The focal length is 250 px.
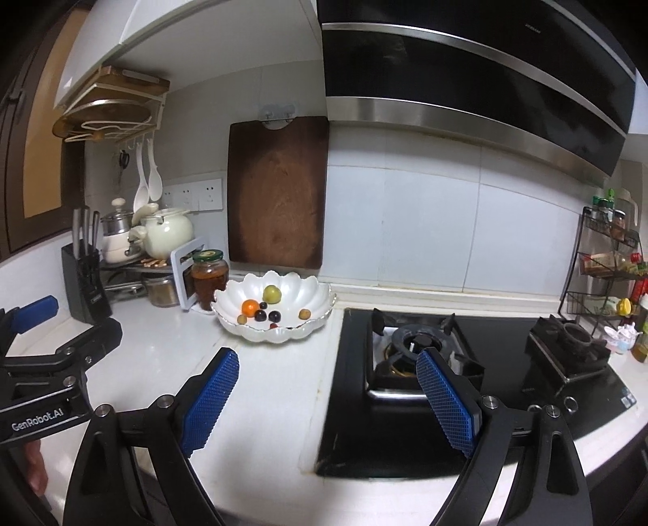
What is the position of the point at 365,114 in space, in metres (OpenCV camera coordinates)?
(0.079, -0.341, 0.435)

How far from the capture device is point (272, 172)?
0.57 metres

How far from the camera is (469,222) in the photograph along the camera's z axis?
1.882ft

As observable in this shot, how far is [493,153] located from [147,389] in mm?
940

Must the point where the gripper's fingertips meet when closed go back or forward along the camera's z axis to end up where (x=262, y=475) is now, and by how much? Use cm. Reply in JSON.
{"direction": "forward", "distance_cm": 10.1}

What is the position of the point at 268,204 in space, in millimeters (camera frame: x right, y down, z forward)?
(-149, -188, 603)

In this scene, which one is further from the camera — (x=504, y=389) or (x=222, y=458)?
(x=504, y=389)

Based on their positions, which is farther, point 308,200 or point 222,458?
point 308,200

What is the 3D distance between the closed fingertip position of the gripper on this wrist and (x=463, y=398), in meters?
0.07

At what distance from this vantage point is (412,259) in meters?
0.64

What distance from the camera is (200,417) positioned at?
0.07 m

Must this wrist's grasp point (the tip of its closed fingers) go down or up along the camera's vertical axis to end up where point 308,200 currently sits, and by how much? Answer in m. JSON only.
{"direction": "up", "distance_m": 0.225}

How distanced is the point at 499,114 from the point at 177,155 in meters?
0.88

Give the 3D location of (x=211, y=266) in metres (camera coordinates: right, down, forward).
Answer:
(-0.286, -0.030, 0.569)

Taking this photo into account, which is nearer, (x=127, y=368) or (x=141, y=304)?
(x=127, y=368)

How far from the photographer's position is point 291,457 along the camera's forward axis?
26.3cm

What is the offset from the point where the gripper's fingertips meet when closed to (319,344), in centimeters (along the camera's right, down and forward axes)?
(-1.8, 10.1, 37.2)

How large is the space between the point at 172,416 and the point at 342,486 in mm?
269

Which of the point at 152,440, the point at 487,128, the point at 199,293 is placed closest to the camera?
the point at 152,440

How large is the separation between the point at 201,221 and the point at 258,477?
68.3 cm

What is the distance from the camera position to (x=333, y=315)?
614mm

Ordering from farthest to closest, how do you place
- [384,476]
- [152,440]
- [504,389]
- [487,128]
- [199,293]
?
1. [199,293]
2. [487,128]
3. [504,389]
4. [384,476]
5. [152,440]

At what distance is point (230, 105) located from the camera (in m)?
0.53

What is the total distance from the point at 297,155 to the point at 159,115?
44.1 cm

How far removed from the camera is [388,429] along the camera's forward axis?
304 mm

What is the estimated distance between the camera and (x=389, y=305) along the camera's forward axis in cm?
67.2

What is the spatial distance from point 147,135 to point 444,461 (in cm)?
98.1
